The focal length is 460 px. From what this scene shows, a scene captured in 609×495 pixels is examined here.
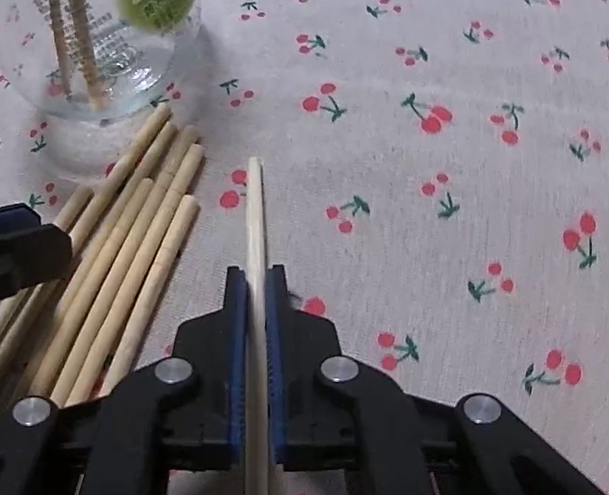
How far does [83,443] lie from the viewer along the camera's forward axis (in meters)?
0.068

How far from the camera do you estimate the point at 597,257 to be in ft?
0.401

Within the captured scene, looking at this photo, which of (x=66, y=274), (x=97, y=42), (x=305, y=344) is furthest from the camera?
(x=66, y=274)

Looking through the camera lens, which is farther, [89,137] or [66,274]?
[89,137]

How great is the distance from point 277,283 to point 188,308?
0.035 m

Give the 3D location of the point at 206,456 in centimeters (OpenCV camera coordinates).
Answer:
(-1.6, 3.8, 7.3)

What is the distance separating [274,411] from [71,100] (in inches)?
4.93

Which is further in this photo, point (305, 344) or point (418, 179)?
point (418, 179)

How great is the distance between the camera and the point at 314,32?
0.165m

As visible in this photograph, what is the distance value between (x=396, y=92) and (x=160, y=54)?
83 mm

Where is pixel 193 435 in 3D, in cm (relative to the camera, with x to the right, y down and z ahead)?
(-1.8, 3.3, 7.3)

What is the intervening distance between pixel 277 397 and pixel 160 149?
10.3cm

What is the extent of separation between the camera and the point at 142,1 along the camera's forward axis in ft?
0.373

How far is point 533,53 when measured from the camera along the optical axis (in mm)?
149

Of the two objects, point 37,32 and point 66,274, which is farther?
point 66,274

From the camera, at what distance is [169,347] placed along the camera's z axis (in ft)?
0.422

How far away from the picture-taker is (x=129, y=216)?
0.143 m

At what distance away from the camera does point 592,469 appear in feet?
0.329

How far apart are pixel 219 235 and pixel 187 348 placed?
54mm

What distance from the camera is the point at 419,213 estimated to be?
0.443 feet

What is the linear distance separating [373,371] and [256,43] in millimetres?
135

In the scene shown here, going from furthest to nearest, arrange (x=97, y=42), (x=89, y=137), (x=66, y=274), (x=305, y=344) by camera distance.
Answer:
(x=89, y=137) > (x=66, y=274) > (x=97, y=42) > (x=305, y=344)

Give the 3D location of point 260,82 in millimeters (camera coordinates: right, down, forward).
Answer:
(-16, -60, 159)
